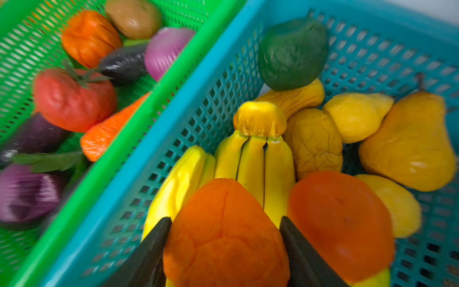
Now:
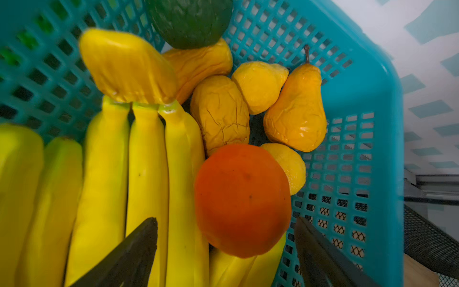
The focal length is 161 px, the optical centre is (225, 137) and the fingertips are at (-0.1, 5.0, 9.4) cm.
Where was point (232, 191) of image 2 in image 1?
[326, 209]
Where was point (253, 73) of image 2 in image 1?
[347, 105]
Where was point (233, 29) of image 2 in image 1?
[327, 67]
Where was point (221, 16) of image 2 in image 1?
[318, 65]
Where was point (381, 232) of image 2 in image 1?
out of view
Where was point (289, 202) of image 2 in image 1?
[392, 240]
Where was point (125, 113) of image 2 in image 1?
[244, 140]
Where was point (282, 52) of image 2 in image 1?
[385, 81]
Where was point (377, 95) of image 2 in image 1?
out of view
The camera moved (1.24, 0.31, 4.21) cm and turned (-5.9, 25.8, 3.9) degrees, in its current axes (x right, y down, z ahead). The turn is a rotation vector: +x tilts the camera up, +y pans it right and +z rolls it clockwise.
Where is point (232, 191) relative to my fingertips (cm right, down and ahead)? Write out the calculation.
Match in image 1: (326, 209)
Lens distortion: small
Corrected for the turn = (326, 209) rotated by (5.9, -25.8, -3.9) degrees = (244, 177)
Shift in y = 177 − 191 = -14 px
Pixels from centre = 177 − 137 = 40 px
Depth = (focal length × move down − pixels from centre × move ahead) / shift = (161 × 0.31 − 40 × 4.21) / (-14) = (49.91 − 168.4) / (-14) = -118.49 / (-14) = 8.5 cm
Right of the camera ≈ 0.4 cm
Down from the camera ≈ 2.6 cm
From the fingertips = (right, down, depth) − fingertips = (0.4, 2.6, 8.5) − (-0.1, 5.0, 9.4) = (0.5, -2.4, -0.9) cm
Between the fingers? no
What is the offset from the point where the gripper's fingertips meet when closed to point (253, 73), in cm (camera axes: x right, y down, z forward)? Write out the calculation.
Match in image 1: (347, 105)
Lens distortion: small, but non-square pixels can throw off triangulation
Depth by eye ≈ 15.9 cm
Right of the camera ≈ 2.7 cm
Down from the camera ≈ -5.9 cm
From the fingertips = (right, down, depth) − fingertips = (2.7, -5.9, 15.9) − (-0.1, 5.0, 9.4) = (2.8, -10.9, 6.5) cm
Between the fingers? no
